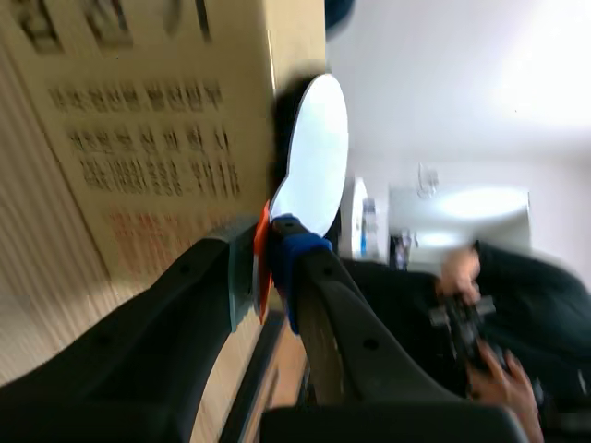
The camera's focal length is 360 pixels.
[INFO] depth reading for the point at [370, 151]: 2.42 metres
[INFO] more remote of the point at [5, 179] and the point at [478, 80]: the point at [478, 80]
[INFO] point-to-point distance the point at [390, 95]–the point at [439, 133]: 0.47 metres
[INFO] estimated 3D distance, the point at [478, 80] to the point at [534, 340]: 1.18 metres
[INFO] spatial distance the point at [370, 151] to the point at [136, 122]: 2.38 metres
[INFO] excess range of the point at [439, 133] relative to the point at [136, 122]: 1.92 metres
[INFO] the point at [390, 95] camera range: 1.77 metres
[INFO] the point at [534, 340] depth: 0.82 metres
